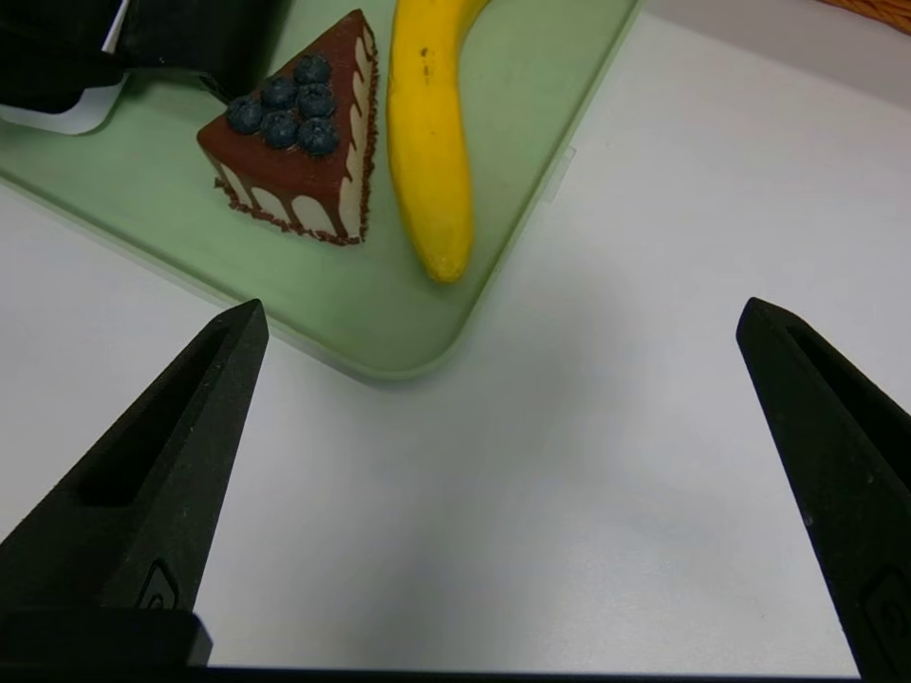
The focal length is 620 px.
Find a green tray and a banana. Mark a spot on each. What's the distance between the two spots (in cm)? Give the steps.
Green tray: pixel (123, 178), depth: about 30.0 cm
Banana: pixel (427, 148), depth: about 25.3 cm
Offset in the image plane: about 15.0 cm
Depth offset = 30.0 - 25.3 = 4.7 cm
Straight-line distance = sqrt(offset in the image plane^2 + depth offset^2) = sqrt(15.0^2 + 4.7^2) = 15.7 cm
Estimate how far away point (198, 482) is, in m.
0.09
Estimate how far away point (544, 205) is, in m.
0.28
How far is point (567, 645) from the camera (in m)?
0.24
